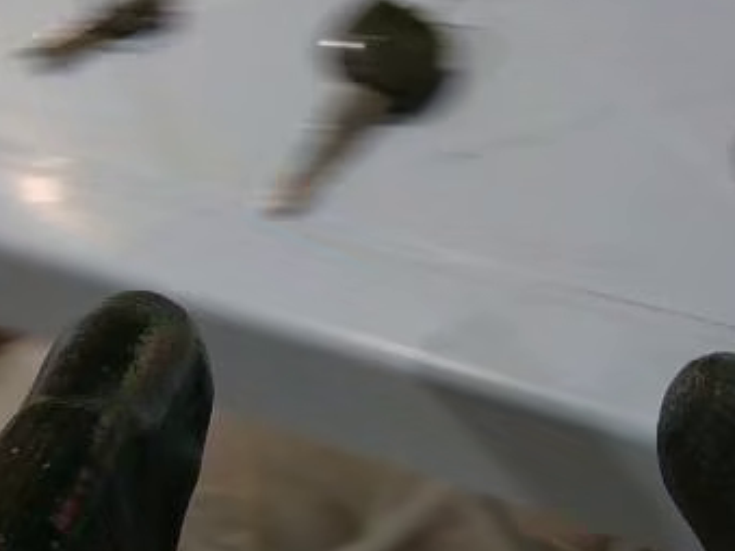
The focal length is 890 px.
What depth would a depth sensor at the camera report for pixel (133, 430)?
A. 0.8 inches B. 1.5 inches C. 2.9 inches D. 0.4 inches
C
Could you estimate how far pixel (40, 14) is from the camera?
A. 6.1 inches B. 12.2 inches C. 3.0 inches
B
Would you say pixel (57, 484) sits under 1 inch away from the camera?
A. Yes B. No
B
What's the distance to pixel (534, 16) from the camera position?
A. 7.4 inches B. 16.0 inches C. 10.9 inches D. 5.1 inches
C
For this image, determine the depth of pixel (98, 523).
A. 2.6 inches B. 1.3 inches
A
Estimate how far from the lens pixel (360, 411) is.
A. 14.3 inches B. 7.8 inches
B
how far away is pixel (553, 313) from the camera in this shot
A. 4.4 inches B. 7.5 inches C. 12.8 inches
B
